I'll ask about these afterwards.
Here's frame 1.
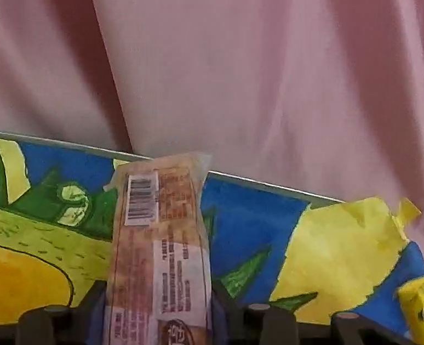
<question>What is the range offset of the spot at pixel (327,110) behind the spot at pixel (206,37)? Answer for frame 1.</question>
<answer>about 0.045 m</answer>
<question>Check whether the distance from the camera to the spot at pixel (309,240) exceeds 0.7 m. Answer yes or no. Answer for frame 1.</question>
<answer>no</answer>
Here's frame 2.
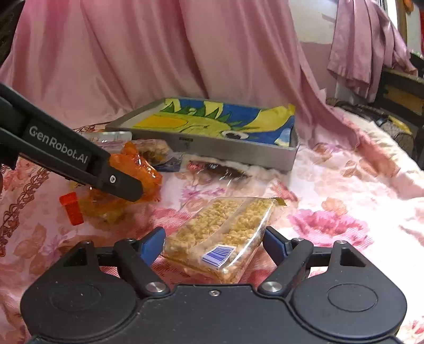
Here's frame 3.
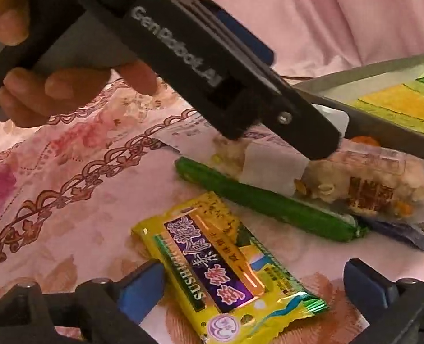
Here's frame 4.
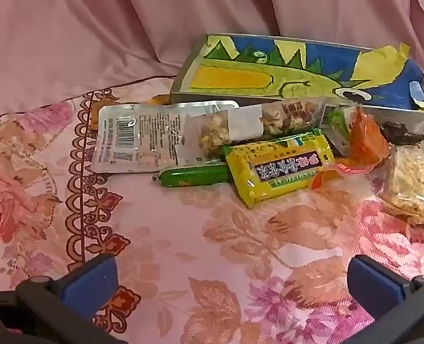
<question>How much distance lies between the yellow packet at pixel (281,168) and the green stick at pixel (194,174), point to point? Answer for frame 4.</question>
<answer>about 0.078 m</answer>
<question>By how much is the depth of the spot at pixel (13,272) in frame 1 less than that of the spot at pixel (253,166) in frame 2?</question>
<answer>0.069 m</answer>
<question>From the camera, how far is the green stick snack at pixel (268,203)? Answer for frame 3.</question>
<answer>about 0.192 m</answer>
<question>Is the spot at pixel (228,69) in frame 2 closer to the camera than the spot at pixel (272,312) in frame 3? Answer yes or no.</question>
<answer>no</answer>
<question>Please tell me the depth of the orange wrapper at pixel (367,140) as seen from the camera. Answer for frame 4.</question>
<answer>about 0.310 m</answer>
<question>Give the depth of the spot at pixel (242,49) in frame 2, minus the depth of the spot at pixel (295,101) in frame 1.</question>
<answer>0.119 m</answer>
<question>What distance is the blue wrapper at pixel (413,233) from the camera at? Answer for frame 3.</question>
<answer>about 0.153 m</answer>
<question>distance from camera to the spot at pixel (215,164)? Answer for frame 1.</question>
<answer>about 0.320 m</answer>
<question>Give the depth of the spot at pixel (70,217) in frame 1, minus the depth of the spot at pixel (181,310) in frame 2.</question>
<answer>0.225 m</answer>
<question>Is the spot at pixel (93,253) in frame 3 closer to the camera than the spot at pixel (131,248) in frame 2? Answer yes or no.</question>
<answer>no</answer>
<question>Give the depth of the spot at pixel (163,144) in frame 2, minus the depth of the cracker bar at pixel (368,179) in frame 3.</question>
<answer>0.109 m</answer>
